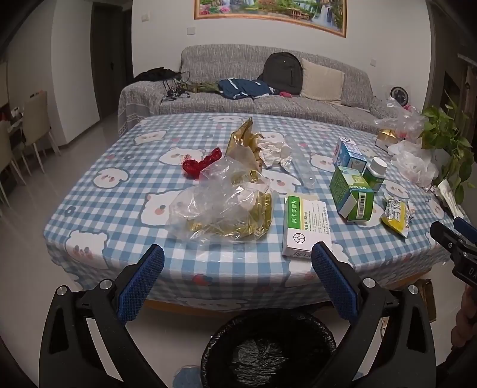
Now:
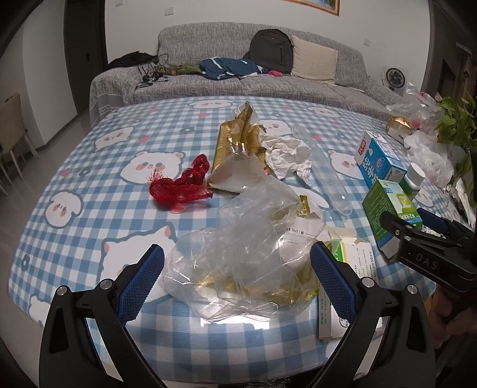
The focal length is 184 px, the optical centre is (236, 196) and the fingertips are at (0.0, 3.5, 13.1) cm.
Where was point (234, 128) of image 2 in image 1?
[238, 131]
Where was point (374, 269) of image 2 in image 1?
[325, 217]
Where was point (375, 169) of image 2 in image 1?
[342, 163]
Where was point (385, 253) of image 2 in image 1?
[342, 215]
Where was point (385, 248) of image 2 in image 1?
[342, 211]
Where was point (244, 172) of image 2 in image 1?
[242, 157]
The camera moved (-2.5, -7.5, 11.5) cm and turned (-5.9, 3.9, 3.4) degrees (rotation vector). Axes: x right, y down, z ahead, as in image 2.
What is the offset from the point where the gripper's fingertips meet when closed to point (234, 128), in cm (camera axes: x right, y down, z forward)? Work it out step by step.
In image 1: (238, 131)
Lens distortion: too large to triangulate
Estimated depth ≈ 19.4 cm
Right of the camera ≈ -0.2 cm
Down from the camera ≈ -7.5 cm
From the fingertips = (right, down, depth) − fingertips = (-0.2, -7.5, 19.4) − (0.0, 3.5, 13.1) = (-0.2, -11.0, 6.3) cm
Is that point where the fingertips would close? no
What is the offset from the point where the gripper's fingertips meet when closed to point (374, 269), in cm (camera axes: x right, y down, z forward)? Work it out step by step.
In image 1: (325, 217)
Lens distortion: too large to triangulate
Estimated depth ≈ 13.2 cm
Right of the camera ≈ 13.5 cm
Down from the camera ≈ 7.2 cm
From the fingertips = (right, down, depth) − fingertips = (13.5, 7.2, 13.2) − (0.0, 3.5, 13.1) = (13.5, 3.7, 0.1) cm
Is that point where the fingertips would close? no
